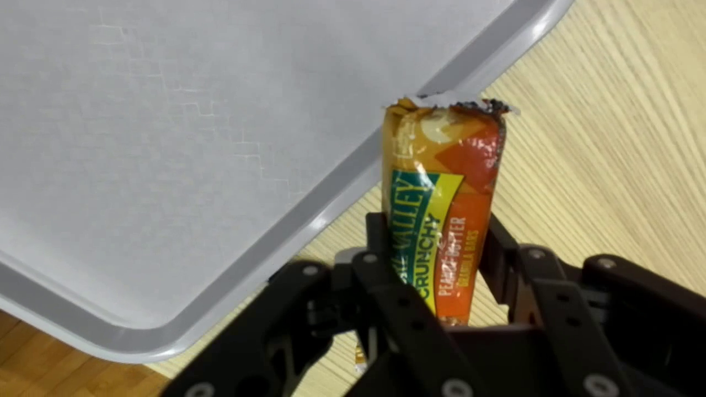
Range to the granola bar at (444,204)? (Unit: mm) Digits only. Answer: 135
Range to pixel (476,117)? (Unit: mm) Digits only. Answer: 126
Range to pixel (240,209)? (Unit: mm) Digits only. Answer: 260
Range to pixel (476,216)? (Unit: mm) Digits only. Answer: 138
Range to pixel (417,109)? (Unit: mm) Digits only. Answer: 129
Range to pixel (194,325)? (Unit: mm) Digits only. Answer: 287
